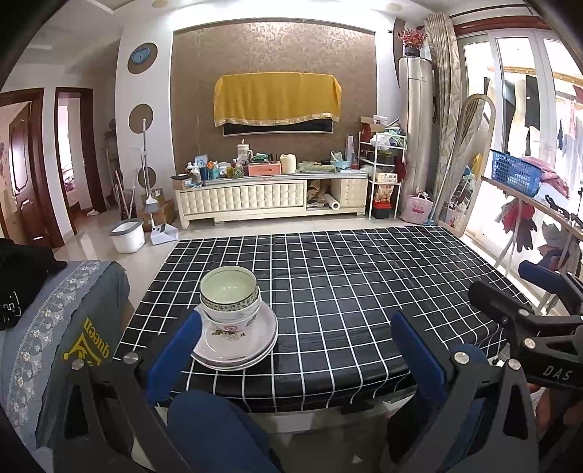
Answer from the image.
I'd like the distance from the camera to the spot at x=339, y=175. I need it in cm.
approx. 192.1 cm
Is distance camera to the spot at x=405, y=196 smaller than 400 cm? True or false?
true
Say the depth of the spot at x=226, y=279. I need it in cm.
approx. 39.2 cm
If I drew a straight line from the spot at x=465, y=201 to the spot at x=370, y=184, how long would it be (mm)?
approx. 1500 mm
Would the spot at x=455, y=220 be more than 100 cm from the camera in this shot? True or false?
true
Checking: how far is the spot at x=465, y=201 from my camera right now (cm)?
approx. 223.4 cm
